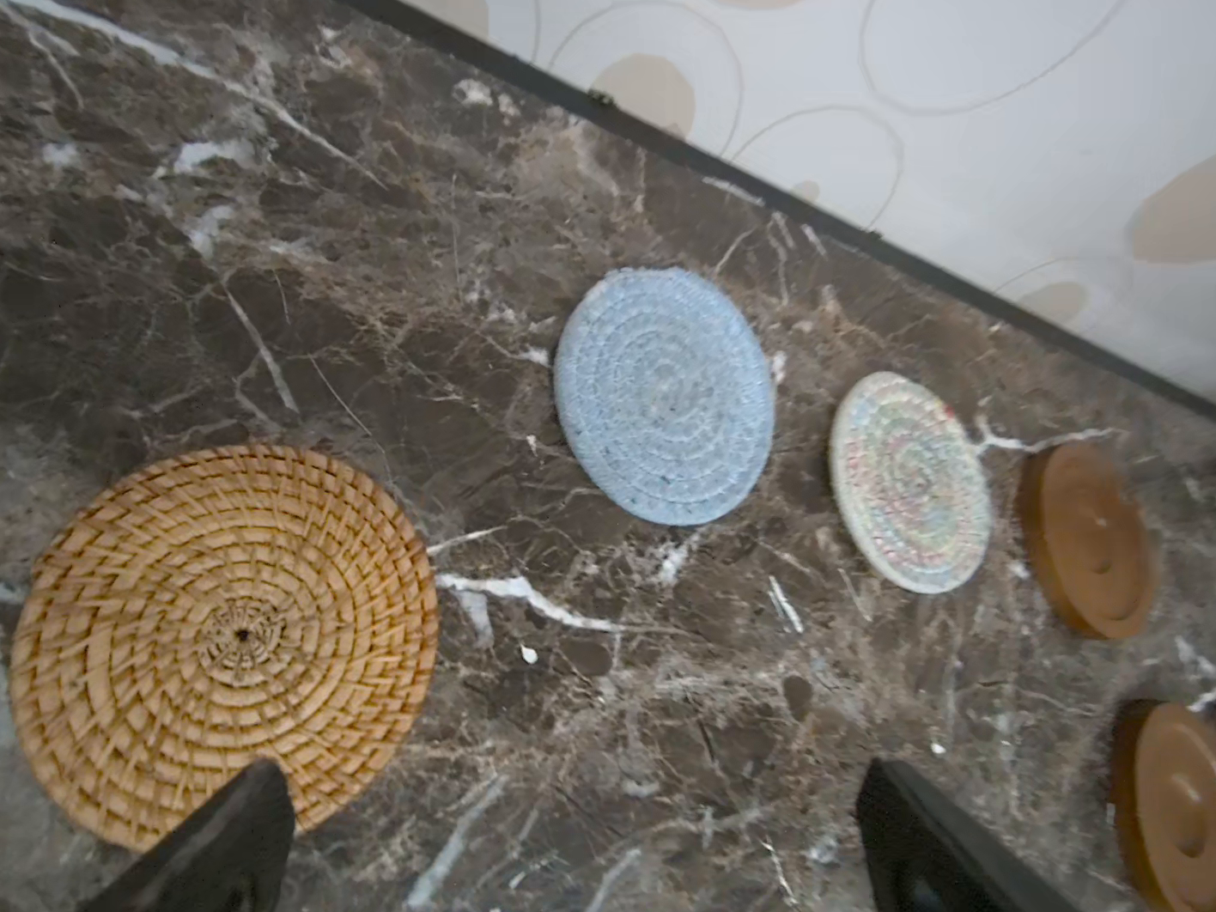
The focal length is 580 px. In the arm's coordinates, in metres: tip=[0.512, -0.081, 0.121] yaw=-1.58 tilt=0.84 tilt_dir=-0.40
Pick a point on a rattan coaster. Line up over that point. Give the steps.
Rattan coaster: at (232, 621)
Going straight down, the gripper lands at: (440, 731)
Error right in the picture ≈ -0.063 m
Error up in the picture ≈ 0.031 m
Picture right, in the arm's axes = (cos(yaw), sin(yaw)) = (cos(-1.58), sin(-1.58)) = (-0.009, -1.000)
Picture up, in the arm's axes = (-sin(yaw), cos(yaw)) = (1.000, -0.009)
Move = error right × picture right + error up × picture up = -0.063 × (-0.009, -1.000) + 0.031 × (1.000, -0.009) = (0.032, 0.063) m
Goal = tip + move = (0.512, -0.081) + (0.032, 0.063) = (0.544, -0.018) m
Length of the move = √(0.032² + 0.063²) = 0.071 m
Lined up before the move (within 0.02 m)? 0.071 ≥ 0.02, so no
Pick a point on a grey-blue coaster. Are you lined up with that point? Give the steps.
Grey-blue coaster: at (661, 367)
Going straight down, the gripper lands at: (440, 731)
Error right in the picture ≈ 0.081 m
Error up in the picture ≈ 0.131 m
Picture right, in the arm's axes = (cos(yaw), sin(yaw)) = (cos(-1.58), sin(-1.58)) = (-0.009, -1.000)
Picture up, in the arm's axes = (-sin(yaw), cos(yaw)) = (1.000, -0.009)
Move = error right × picture right + error up × picture up = 0.081 × (-0.009, -1.000) + 0.131 × (1.000, -0.009) = (0.130, -0.082) m
Goal = tip + move = (0.512, -0.081) + (0.130, -0.082) = (0.642, -0.163) m
Length of the move = √(0.130² + (-0.082)²) = 0.154 m
Lined up (within 0.02 m)? 0.154 ≥ 0.02, so no
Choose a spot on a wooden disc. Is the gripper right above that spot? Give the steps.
Wooden disc: at (1079, 513)
Going straight down, the gripper lands at: (440, 731)
Error right in the picture ≈ 0.366 m
Error up in the picture ≈ 0.096 m
Picture right, in the arm's axes = (cos(yaw), sin(yaw)) = (cos(-1.58), sin(-1.58)) = (-0.009, -1.000)
Picture up, in the arm's axes = (-sin(yaw), cos(yaw)) = (1.000, -0.009)
Move = error right × picture right + error up × picture up = 0.366 × (-0.009, -1.000) + 0.096 × (1.000, -0.009) = (0.093, -0.367) m
Goal = tip + move = (0.512, -0.081) + (0.093, -0.367) = (0.605, -0.448) m
Length of the move = √(0.093² + (-0.367)²) = 0.379 m
Lined up (within 0.02 m)? 0.379 ≥ 0.02, so no
